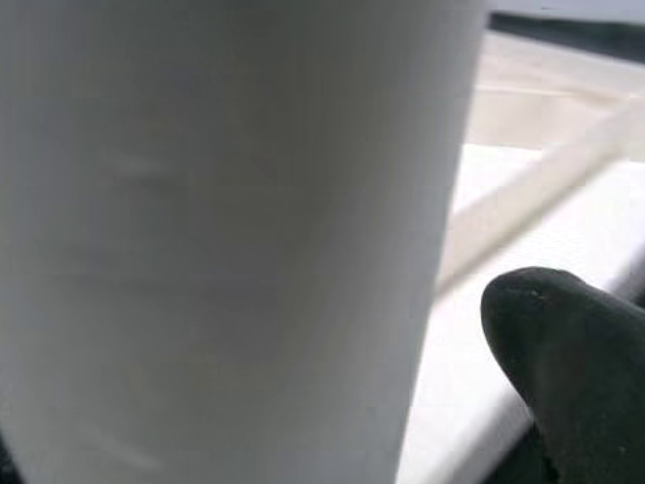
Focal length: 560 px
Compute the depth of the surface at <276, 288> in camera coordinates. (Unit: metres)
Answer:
0.053 m
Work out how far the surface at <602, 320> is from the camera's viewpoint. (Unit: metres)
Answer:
0.076 m
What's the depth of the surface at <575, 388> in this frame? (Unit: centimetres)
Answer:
7.8 cm
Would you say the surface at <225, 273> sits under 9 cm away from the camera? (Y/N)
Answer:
Y
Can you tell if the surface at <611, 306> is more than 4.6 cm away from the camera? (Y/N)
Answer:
Y
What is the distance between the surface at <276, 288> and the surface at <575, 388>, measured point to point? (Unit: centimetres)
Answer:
4.8 cm
